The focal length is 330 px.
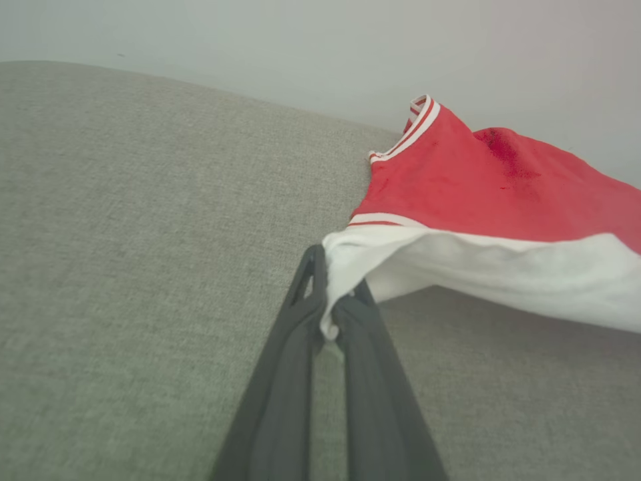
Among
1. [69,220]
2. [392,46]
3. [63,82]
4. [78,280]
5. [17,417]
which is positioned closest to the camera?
[17,417]

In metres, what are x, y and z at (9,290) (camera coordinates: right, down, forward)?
(-0.134, 0.021, 0.145)

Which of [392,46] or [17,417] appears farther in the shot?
[392,46]

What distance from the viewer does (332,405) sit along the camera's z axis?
13.5 centimetres

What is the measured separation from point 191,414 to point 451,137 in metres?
0.27

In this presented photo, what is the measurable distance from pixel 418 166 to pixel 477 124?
0.30 meters

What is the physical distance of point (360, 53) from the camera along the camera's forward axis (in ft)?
1.36

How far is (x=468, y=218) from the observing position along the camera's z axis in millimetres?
214

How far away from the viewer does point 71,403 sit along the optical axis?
4.80 inches

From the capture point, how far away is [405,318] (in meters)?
0.17

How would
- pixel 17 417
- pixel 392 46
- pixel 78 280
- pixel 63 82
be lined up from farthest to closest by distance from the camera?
pixel 392 46, pixel 63 82, pixel 78 280, pixel 17 417

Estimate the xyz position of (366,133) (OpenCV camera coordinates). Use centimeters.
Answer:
(4.4, -10.2, 30.8)

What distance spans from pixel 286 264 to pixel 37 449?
0.12m

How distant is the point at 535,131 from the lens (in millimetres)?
466

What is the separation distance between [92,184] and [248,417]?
0.627 feet

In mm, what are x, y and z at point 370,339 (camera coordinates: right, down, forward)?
(11, 21, 71)

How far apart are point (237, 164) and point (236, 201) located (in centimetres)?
4.0

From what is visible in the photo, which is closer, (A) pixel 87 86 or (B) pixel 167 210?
(B) pixel 167 210

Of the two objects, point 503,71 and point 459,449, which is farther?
point 503,71

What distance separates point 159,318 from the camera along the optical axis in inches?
5.79

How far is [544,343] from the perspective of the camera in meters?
0.17

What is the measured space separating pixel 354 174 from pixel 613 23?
41.3 cm

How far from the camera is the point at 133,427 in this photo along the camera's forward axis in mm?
120
